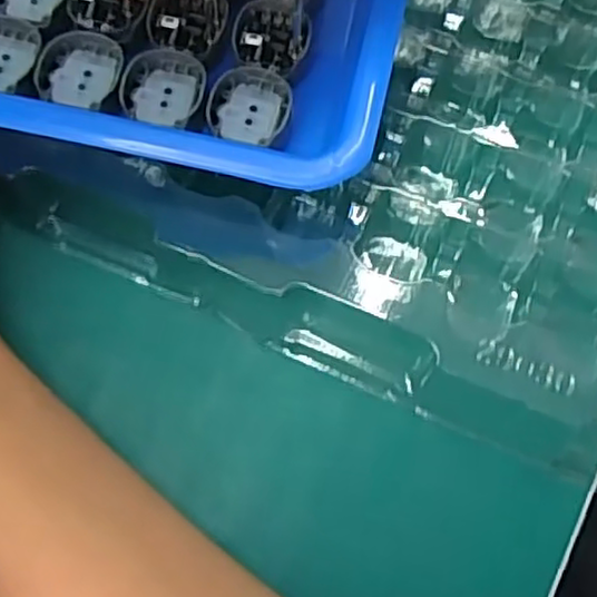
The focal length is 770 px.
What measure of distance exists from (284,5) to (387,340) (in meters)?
0.117

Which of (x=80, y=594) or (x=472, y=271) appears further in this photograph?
(x=472, y=271)

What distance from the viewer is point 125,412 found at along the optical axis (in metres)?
0.239

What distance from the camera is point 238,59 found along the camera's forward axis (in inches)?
9.50

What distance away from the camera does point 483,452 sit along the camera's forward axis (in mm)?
238

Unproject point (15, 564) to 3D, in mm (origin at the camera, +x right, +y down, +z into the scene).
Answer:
(-61, 57, 178)

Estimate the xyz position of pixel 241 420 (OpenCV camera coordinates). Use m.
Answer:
(-0.017, 0.037, 0.241)

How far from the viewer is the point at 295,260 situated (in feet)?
0.845

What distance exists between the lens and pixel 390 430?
241mm

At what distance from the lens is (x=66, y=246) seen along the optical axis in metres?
0.261

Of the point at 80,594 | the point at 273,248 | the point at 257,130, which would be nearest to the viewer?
the point at 80,594

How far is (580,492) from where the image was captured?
23.2cm

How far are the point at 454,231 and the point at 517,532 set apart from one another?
98 mm

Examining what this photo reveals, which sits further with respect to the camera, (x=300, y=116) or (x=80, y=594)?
(x=300, y=116)

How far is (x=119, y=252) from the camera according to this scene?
0.260 meters

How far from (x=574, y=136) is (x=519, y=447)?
118 mm

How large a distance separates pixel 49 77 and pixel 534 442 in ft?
0.618

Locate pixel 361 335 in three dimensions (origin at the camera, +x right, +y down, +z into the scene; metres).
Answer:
(0.020, 0.012, 0.247)

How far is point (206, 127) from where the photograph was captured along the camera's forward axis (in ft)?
0.764

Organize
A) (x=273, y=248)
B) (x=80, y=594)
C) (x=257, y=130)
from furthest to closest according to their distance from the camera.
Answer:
(x=273, y=248) → (x=257, y=130) → (x=80, y=594)

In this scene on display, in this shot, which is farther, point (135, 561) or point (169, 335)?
point (169, 335)

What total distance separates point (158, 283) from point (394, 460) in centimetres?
9.5

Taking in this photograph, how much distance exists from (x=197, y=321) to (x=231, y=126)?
0.212 feet
